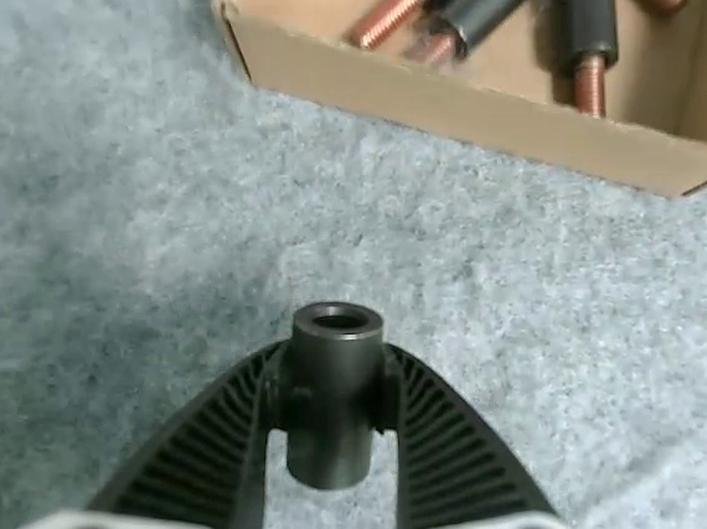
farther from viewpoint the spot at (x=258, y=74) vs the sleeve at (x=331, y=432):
the spot at (x=258, y=74)
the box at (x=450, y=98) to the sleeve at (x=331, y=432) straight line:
9.7 cm
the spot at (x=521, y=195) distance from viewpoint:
17.7 cm
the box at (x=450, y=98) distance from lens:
15.6 cm
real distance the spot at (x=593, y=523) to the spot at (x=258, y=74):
16.5 cm
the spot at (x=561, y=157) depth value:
17.2 cm
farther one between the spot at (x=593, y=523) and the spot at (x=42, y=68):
the spot at (x=42, y=68)
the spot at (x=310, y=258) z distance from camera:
17.2 cm
